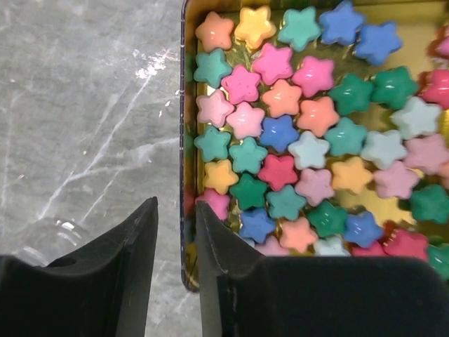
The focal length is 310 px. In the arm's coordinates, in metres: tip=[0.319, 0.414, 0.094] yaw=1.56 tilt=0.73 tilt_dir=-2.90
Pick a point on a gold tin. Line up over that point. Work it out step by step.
Gold tin: pixel (422, 17)
Spot straight below the gripper: (190, 189)
Gap right in the image: about 0.127 m
Gap up in the image: about 0.097 m
Image right, in the arm's axes = (cos(yaw), sin(yaw)) = (cos(1.56), sin(1.56)) = (0.011, 1.000)
Image up, in the arm's axes = (-sin(yaw), cos(yaw)) = (-1.000, 0.011)
Move = gap right * image right + gap up * image up = 0.127 * (0.011, 1.000) + 0.097 * (-1.000, 0.011) = (-0.096, 0.128) m
Target = tip + move = (0.319, 0.414) + (-0.096, 0.128) = (0.223, 0.542) m
Length of the move = sqrt((-0.096)^2 + 0.128^2) = 0.160 m
Lined up before moving (within 0.02 m)? 0.160 >= 0.02, so no
